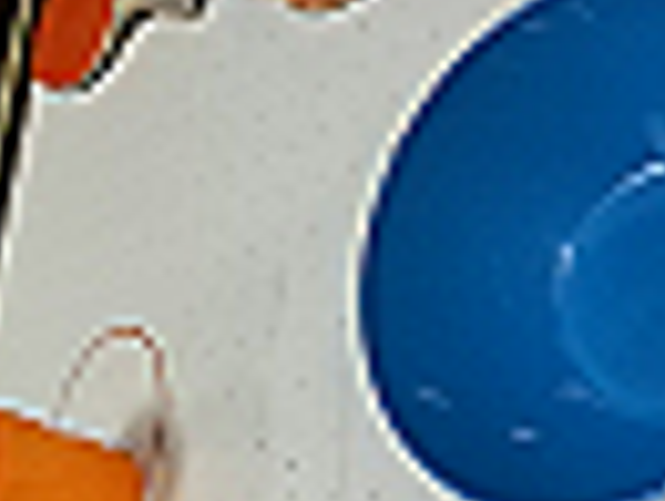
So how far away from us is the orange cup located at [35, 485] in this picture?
Roughly 0.472 metres from the viewpoint.
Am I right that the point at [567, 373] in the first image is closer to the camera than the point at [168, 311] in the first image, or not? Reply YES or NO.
YES
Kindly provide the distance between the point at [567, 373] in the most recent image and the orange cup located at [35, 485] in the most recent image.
It's about 0.284 metres.
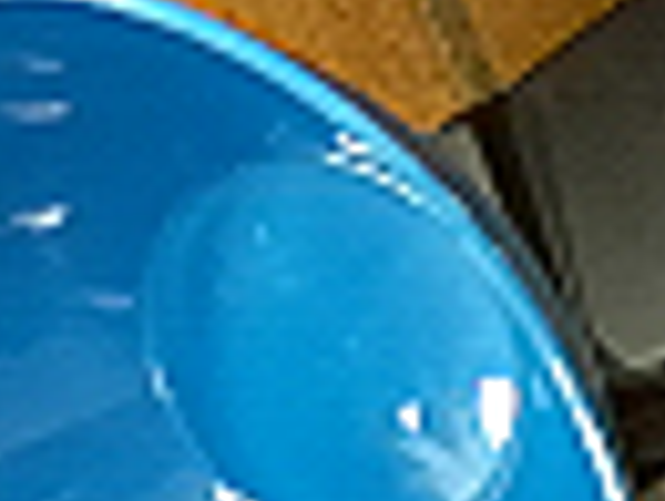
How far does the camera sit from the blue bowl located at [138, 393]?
The blue bowl located at [138, 393] sits about 0.211 metres away.
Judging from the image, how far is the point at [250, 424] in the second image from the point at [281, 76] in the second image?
About 0.097 metres.
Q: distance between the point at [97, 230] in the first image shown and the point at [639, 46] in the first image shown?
I get 0.452 metres.
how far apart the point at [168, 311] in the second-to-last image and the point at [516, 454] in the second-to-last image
Best guess: 0.310 metres.
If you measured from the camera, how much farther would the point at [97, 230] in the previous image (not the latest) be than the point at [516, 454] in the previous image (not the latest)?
0.378 metres, approximately.
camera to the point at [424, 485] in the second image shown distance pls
Somewhere near 0.189 metres.
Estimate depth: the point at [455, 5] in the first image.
It's 0.424 metres away.
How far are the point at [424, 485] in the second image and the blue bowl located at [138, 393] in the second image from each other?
About 0.066 metres apart.
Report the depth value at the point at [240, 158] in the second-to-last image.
The camera is 0.534 metres from the point at [240, 158] in the second-to-last image.
